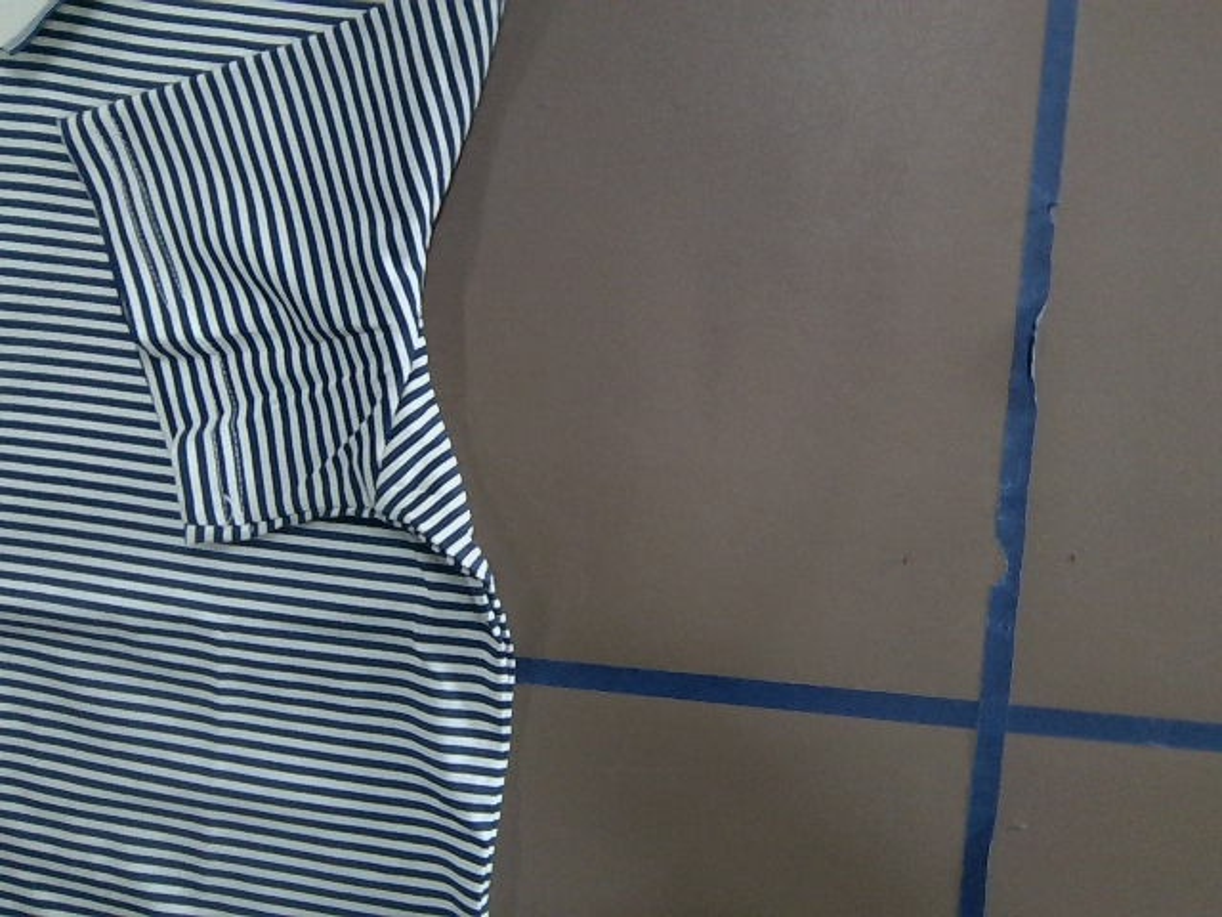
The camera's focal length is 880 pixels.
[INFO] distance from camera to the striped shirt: 319 mm
